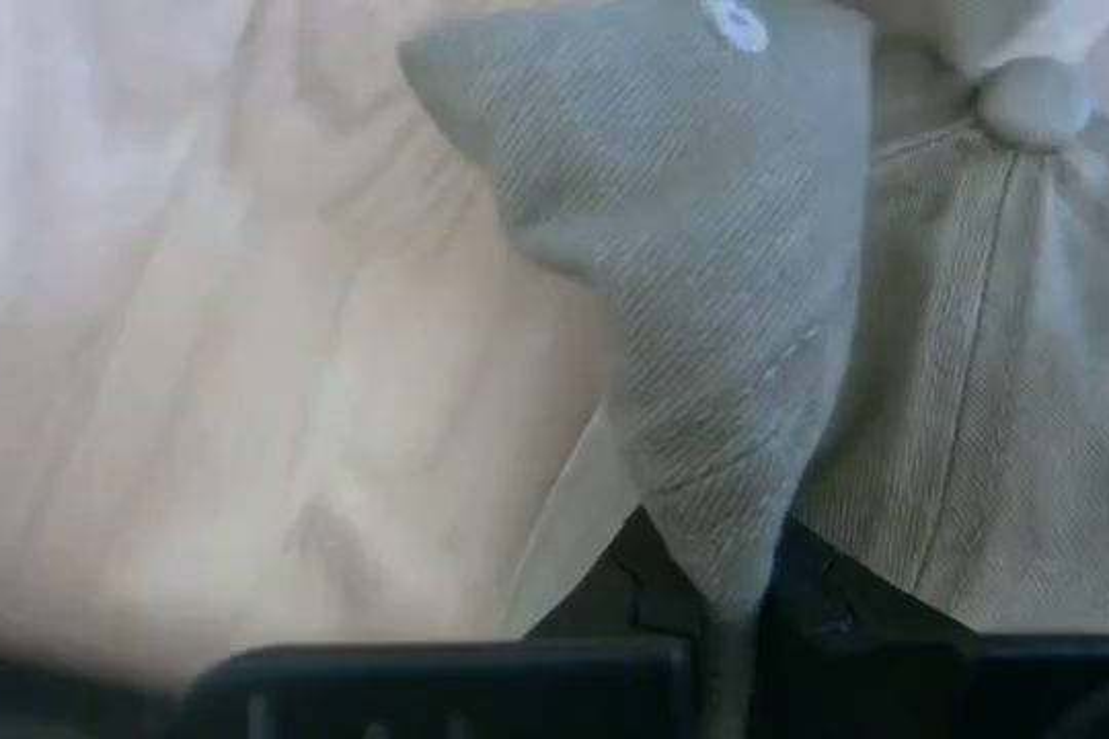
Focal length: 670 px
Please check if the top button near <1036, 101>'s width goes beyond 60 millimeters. no
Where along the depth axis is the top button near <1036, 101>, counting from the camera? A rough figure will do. 14 centimeters from the camera.
